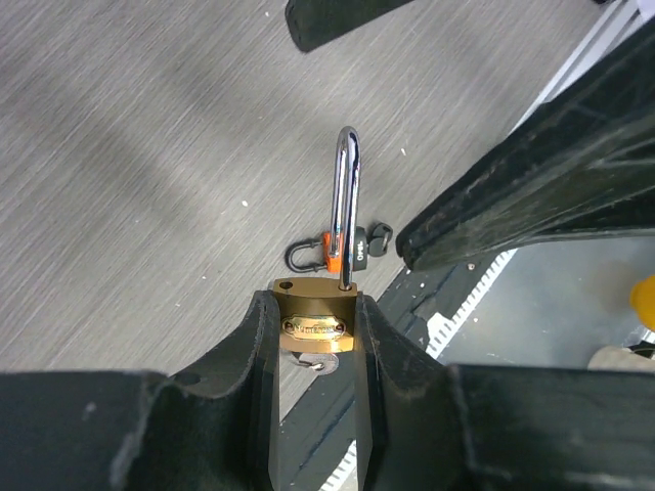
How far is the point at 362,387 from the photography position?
0.100 m

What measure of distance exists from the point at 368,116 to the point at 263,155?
12.3 centimetres

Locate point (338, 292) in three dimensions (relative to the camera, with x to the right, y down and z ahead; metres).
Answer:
(0.003, 0.015, 0.137)

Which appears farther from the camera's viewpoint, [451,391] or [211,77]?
[211,77]

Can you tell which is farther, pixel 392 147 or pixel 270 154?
pixel 392 147

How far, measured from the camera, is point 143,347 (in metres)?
0.372

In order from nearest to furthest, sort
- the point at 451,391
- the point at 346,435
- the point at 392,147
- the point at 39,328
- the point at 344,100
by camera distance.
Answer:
the point at 451,391 < the point at 39,328 < the point at 344,100 < the point at 392,147 < the point at 346,435

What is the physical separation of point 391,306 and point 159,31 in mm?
363

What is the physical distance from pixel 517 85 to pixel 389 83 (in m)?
0.191

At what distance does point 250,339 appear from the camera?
0.094 meters

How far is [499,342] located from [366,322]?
53.4 centimetres

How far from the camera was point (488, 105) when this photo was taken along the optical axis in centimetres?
49.0

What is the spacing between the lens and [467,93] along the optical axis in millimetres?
473

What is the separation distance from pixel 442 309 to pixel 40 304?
42.8 centimetres

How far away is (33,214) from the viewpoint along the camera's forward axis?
0.318 meters

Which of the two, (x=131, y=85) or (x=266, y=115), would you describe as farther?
(x=266, y=115)

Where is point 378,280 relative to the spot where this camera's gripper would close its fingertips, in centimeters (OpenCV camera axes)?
(6.1, 2.0, 31.7)

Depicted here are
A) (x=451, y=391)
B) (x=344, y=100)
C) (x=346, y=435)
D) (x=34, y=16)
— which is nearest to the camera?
(x=451, y=391)

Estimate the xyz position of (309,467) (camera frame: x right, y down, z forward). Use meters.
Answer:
(-0.022, 0.260, 0.470)

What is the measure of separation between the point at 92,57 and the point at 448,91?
1.176 feet

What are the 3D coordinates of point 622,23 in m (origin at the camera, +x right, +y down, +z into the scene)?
(0.414, -0.316, 0.560)

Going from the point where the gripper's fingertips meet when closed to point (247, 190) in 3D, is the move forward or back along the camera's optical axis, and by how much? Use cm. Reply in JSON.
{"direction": "forward", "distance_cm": 23.7}

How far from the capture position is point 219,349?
8.9cm

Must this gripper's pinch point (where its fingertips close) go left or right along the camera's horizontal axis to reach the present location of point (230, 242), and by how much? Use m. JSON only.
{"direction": "left", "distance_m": 0.091}

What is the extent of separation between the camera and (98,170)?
0.331 m

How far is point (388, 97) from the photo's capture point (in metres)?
0.431

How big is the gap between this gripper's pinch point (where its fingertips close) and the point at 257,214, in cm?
25.9
